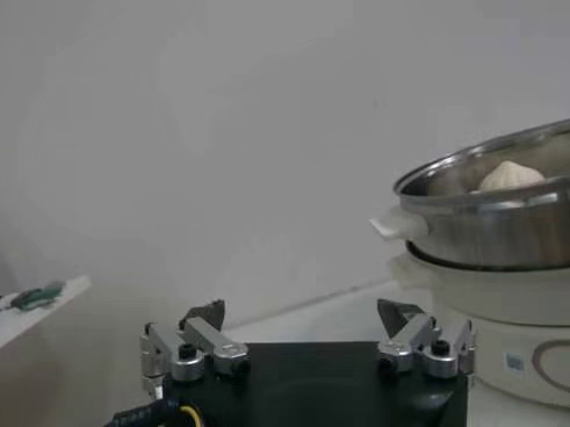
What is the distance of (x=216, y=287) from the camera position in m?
0.775

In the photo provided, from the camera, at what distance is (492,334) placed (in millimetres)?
364

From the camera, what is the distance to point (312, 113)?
698 mm

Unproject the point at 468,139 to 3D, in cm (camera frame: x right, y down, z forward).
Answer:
(33.1, -13.3, 69.6)

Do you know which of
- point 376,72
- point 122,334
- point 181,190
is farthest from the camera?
point 122,334

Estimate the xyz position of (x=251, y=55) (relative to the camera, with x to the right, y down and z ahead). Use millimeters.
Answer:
(-60, -281, 683)

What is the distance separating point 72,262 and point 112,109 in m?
0.321

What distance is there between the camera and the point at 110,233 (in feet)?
2.485

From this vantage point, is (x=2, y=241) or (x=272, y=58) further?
(x=2, y=241)

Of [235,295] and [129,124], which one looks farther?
[235,295]

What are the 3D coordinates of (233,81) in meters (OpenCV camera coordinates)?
(-0.093, -0.237, 0.693)

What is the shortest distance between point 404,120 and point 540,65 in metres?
0.243

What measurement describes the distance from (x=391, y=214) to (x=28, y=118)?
69.5cm

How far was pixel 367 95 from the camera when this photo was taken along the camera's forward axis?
68.9 cm

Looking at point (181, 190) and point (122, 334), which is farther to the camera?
point (122, 334)

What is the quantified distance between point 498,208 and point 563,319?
109 millimetres

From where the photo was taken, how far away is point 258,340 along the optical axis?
2.255 ft

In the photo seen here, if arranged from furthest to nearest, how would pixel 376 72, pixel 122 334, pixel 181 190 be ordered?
pixel 122 334 > pixel 181 190 > pixel 376 72

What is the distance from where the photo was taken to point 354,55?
0.676 metres

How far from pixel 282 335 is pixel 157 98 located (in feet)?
1.605

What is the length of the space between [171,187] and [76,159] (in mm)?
192

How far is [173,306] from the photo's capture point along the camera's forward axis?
787 mm

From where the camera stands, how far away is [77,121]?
71.6 centimetres
